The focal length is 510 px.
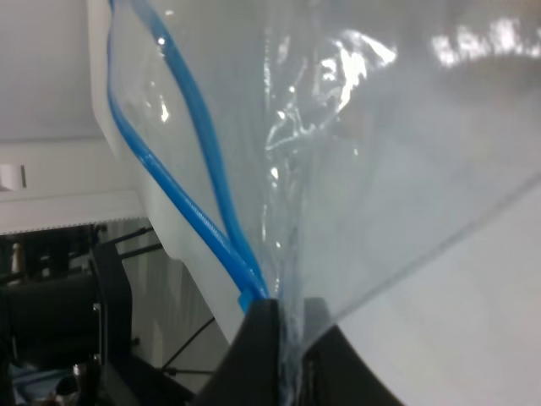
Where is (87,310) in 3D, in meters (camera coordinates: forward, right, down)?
(0.559, -0.199, 0.115)

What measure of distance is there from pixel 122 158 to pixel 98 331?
0.21 metres

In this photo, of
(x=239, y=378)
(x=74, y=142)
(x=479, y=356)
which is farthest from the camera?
(x=74, y=142)

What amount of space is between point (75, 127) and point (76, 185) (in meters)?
0.43

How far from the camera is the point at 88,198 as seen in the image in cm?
142.4

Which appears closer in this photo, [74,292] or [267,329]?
[267,329]

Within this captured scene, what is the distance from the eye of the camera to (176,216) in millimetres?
475

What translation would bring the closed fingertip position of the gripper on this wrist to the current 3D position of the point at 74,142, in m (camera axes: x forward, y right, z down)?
(1.101, -0.468, -0.174)

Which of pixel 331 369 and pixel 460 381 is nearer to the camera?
pixel 331 369

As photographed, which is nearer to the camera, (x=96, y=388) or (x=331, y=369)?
(x=331, y=369)

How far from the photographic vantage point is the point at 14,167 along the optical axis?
128.4cm

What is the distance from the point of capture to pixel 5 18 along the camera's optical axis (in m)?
0.75

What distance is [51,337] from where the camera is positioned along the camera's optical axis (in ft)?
1.78

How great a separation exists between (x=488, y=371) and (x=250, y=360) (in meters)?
0.12

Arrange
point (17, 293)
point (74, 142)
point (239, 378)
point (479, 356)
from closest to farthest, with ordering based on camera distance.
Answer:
point (239, 378) → point (479, 356) → point (17, 293) → point (74, 142)

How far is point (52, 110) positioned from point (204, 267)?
0.64 meters

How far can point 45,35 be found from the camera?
31.28 inches

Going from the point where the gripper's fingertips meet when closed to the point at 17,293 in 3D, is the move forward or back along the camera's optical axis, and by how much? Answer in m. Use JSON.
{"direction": "forward", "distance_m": 0.417}

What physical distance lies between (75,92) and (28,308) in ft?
1.59

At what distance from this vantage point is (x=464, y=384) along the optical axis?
187mm

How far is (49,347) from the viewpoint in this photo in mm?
548

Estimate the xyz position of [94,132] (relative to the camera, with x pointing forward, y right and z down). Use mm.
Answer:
(998, -343, -137)

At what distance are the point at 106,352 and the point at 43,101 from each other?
0.52 metres

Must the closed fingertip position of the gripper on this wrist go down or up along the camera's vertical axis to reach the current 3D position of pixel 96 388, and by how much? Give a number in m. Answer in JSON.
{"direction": "down", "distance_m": 0.187}

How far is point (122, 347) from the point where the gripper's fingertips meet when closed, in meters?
0.51

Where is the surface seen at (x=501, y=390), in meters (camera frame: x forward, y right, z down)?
(0.172, 0.076, 0.062)

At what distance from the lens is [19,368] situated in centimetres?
54.9
